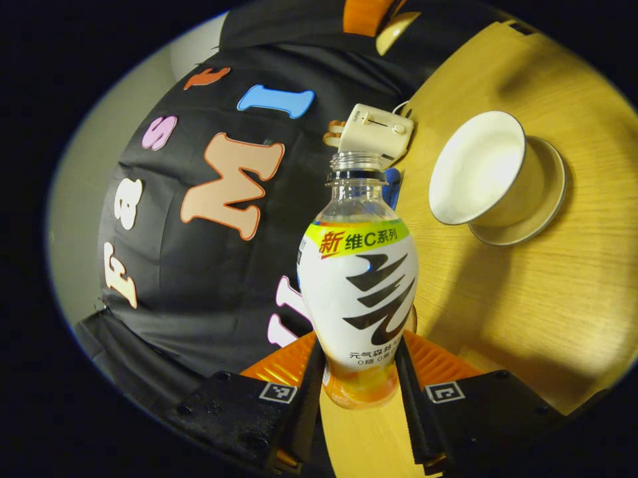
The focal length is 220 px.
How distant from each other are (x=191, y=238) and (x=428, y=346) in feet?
2.879

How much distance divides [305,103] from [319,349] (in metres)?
0.920

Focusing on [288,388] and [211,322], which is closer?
[288,388]

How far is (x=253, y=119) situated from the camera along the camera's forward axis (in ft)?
2.388

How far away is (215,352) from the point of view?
70.5cm

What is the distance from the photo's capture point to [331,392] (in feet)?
0.359

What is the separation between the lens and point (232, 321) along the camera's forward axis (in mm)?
730

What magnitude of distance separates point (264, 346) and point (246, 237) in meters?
0.477

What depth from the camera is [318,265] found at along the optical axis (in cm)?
8.3

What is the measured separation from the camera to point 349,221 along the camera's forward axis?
8.3cm

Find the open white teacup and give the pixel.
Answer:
(478,168)

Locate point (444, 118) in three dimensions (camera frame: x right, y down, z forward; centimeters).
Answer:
(21.5, -25.9, 28.2)

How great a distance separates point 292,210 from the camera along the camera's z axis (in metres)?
0.747

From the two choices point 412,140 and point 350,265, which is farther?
point 412,140

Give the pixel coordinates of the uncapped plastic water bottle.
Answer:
(359, 279)

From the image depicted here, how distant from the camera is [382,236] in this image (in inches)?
3.09

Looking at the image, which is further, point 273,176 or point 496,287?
point 273,176

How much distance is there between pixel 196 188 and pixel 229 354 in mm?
764

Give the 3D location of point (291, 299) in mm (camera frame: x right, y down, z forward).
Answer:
(-97, 223, 676)
